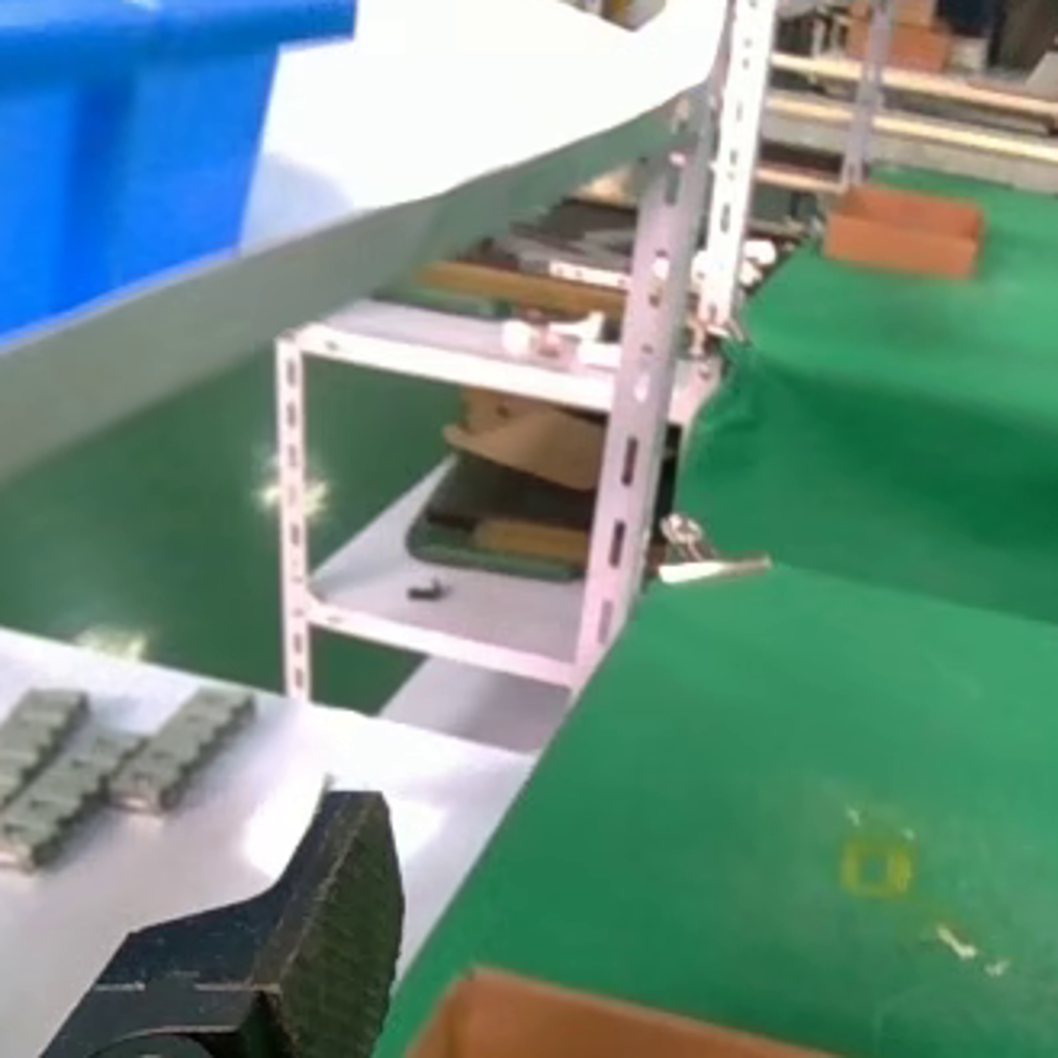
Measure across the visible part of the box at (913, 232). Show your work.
True size ≈ 17.5 cm
Edges: (828, 218), (980, 244)
Size in the image = sqrt((980 - 828)^2 + (244 - 218)^2) = 154 px
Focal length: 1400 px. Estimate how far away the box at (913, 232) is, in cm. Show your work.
Depth = focal length * true size / size in the image = 1400 * 17.5 / 154 = 159.1 cm
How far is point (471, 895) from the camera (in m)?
0.562
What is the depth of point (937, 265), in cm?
156.2
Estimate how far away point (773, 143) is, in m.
2.323
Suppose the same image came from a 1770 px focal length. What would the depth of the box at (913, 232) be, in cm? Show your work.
Depth = focal length * true size / size in the image = 1770 * 17.5 / 154 = 201.1 cm
